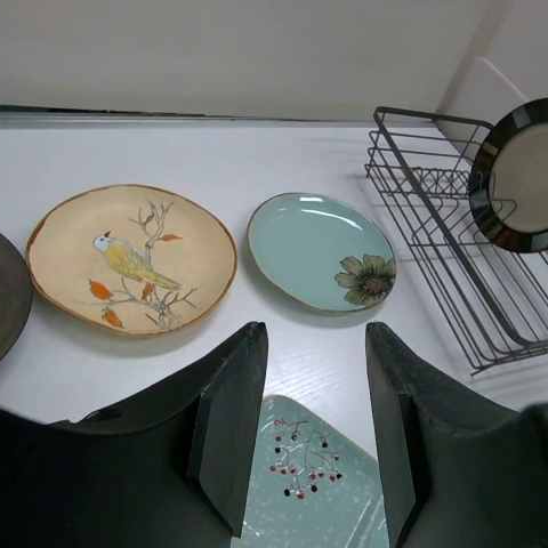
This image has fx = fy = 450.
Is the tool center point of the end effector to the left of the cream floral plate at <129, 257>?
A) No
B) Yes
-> A)
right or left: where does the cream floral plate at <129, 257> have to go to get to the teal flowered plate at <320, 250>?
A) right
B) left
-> A)
